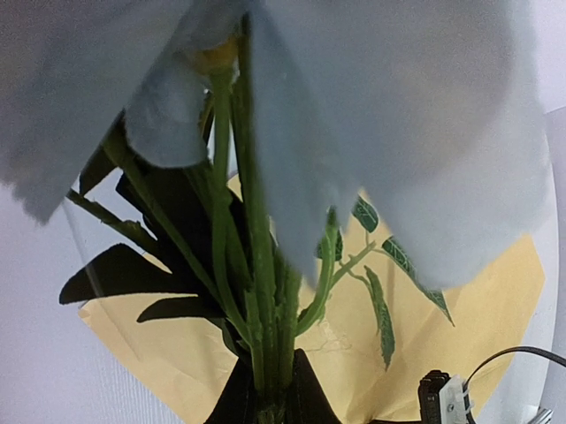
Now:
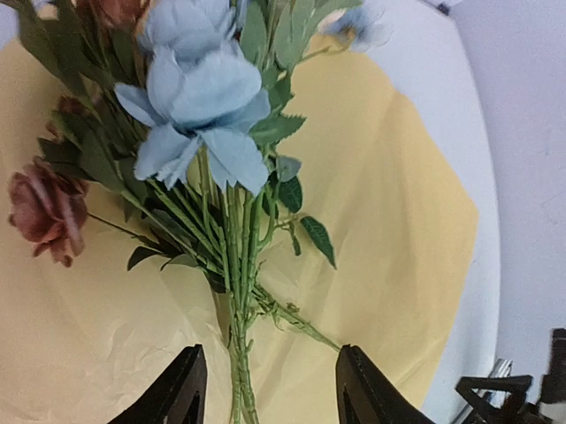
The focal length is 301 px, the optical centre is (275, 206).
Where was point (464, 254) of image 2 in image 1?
[529, 306]
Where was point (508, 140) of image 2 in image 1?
out of view
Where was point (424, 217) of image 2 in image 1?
[509, 273]
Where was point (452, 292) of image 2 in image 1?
[518, 331]
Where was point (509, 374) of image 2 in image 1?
[548, 423]
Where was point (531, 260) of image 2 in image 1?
out of view
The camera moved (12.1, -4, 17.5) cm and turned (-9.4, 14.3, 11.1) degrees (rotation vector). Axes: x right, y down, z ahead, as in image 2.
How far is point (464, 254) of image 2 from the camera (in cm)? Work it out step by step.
Match in image 1: (529, 306)
Lens distortion: too large to triangulate
Estimated depth ≈ 35.7 cm
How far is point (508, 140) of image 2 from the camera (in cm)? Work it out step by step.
Match in image 1: out of view, so can't triangulate
Estimated depth ≈ 42.5 cm
